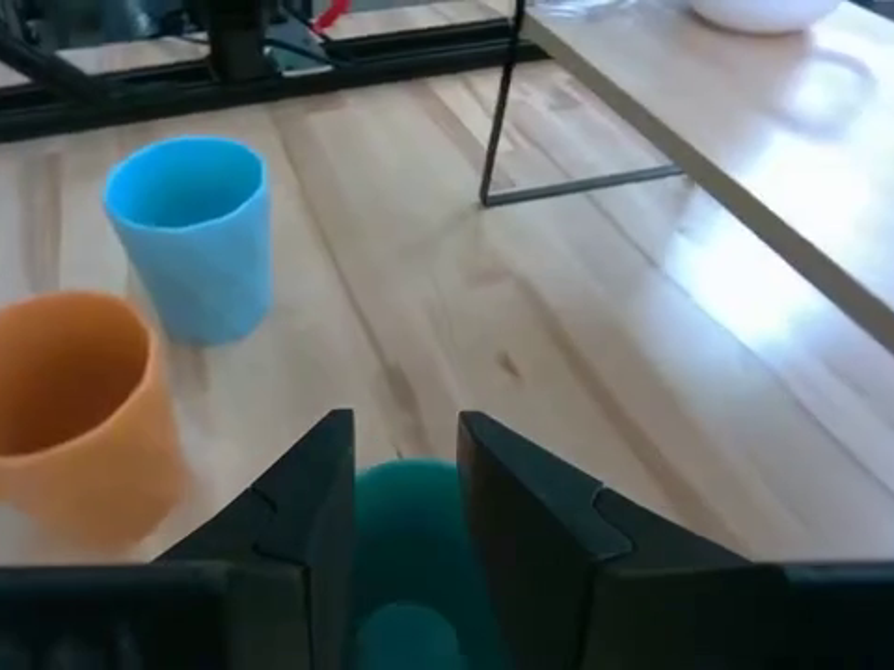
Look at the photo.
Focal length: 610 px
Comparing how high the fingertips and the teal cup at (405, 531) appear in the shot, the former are higher.
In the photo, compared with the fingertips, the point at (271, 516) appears lower.
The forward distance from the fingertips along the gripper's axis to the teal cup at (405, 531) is 0.086 meters.
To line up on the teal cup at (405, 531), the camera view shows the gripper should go down.
